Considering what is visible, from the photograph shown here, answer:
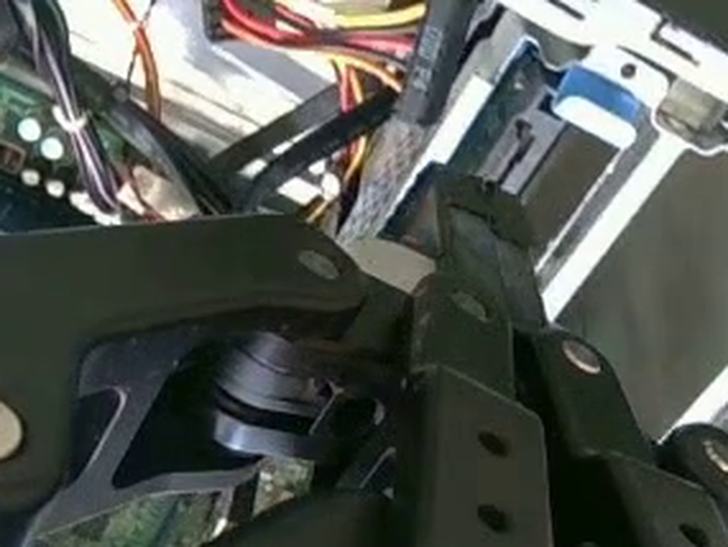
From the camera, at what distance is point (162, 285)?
0.319ft

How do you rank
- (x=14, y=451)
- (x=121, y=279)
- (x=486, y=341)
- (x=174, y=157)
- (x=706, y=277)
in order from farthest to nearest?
1. (x=174, y=157)
2. (x=706, y=277)
3. (x=486, y=341)
4. (x=121, y=279)
5. (x=14, y=451)

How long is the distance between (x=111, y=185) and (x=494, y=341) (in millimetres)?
220

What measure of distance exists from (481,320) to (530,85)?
0.10 metres

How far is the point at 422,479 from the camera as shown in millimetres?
82

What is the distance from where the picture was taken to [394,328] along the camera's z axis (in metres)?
0.12

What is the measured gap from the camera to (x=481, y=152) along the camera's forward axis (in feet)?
0.71

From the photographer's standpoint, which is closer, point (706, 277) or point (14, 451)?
point (14, 451)

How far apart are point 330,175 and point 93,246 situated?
204 mm

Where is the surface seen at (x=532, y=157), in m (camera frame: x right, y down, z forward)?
(0.035, -0.024, 0.210)

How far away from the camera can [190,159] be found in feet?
1.03

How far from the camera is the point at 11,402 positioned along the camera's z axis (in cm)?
7.5

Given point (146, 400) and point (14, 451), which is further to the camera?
point (146, 400)

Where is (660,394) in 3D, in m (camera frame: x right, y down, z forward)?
(0.085, 0.035, 0.288)

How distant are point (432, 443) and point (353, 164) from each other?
21.6 cm

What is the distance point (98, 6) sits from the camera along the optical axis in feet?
1.15

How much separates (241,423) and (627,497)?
41 millimetres

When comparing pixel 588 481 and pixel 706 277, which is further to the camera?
pixel 706 277

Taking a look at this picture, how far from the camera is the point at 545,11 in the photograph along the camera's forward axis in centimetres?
17.8

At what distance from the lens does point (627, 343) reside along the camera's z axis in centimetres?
31.8

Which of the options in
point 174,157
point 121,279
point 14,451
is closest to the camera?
point 14,451

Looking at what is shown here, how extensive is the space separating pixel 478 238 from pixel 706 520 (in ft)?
0.21

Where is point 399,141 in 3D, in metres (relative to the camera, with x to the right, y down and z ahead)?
(0.009, -0.032, 0.252)
